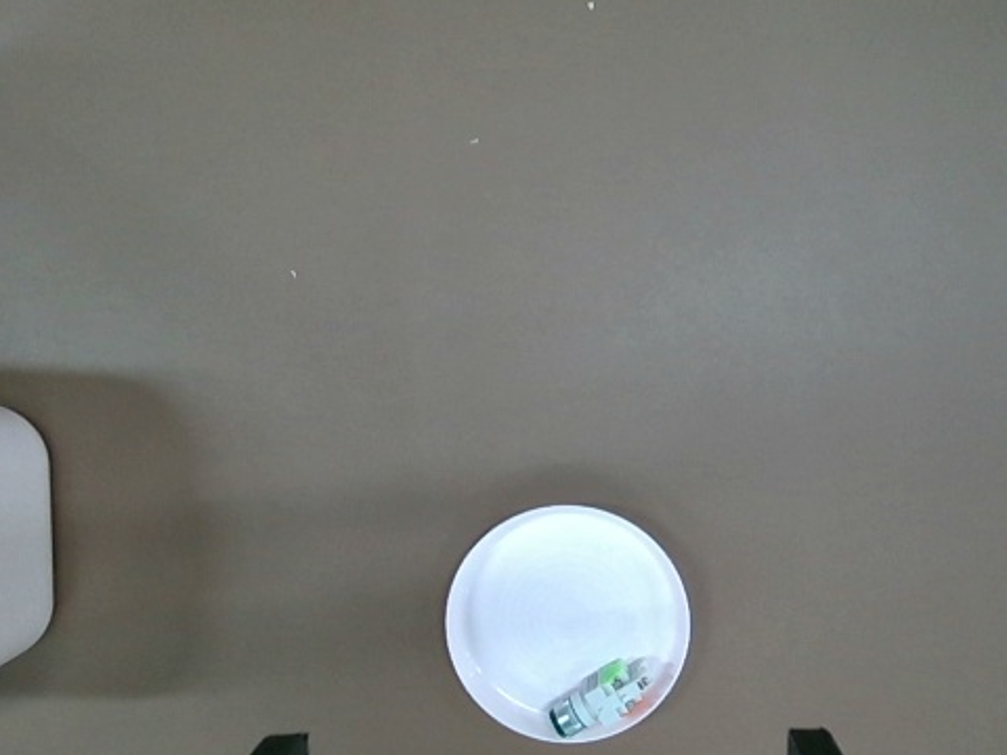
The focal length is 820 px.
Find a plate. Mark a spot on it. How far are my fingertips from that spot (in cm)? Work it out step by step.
Where the fingertips would meet: pixel (548, 747), depth ≈ 16.4 cm
Plate: pixel (567, 590), depth ≈ 62.7 cm
Ahead = object depth - fingertip depth = 62.7 - 16.4 = 46.3 cm
Right of the fingertips ≈ -1.6 cm
Down from the fingertips ≈ 4.7 cm
Straight-line distance = √(ahead² + right² + down²) = √(46.3² + (-1.6)² + 4.7²) = 46.6 cm
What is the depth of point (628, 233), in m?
0.604
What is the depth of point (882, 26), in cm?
58.7
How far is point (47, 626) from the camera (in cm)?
63.0
